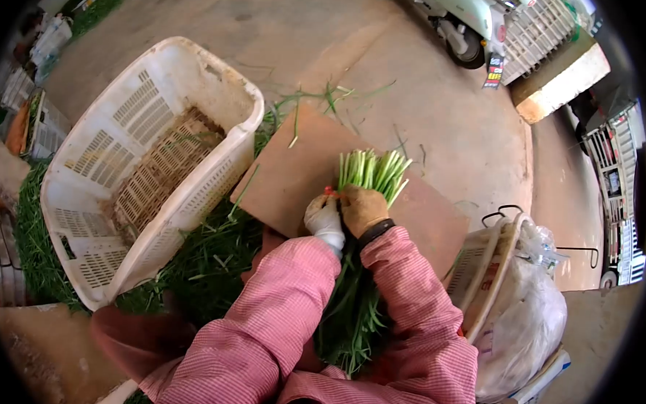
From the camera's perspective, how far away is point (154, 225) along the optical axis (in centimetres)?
34.3

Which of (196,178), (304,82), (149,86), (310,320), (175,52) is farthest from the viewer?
(304,82)

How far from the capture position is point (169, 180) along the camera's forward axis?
0.673 metres

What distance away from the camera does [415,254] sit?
301 millimetres

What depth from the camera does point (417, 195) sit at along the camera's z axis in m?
0.529

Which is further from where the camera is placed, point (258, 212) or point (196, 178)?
point (258, 212)

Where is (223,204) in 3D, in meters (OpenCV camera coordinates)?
(-0.325, 0.010, 0.683)

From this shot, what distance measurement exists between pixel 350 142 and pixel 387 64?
31.84 inches

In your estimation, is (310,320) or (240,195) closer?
(310,320)

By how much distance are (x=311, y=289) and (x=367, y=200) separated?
15.4cm

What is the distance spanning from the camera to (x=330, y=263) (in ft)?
1.089

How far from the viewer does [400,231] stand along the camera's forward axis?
1.042ft

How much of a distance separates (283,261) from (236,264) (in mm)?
358

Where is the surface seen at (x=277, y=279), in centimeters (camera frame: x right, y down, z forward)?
(-6.3, 10.9, 29.5)

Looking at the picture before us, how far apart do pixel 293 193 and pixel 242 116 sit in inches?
11.20

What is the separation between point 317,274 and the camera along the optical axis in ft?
1.030

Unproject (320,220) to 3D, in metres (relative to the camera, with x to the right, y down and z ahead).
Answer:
(-0.005, 0.032, 0.378)

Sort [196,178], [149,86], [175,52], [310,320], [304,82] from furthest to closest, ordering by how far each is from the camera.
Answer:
[304,82]
[149,86]
[175,52]
[196,178]
[310,320]

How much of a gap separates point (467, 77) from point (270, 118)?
152.5 centimetres

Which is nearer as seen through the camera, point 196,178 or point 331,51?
point 196,178

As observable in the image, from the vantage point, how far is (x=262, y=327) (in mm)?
236

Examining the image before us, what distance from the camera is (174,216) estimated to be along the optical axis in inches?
16.72

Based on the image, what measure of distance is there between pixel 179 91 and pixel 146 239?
0.575 meters
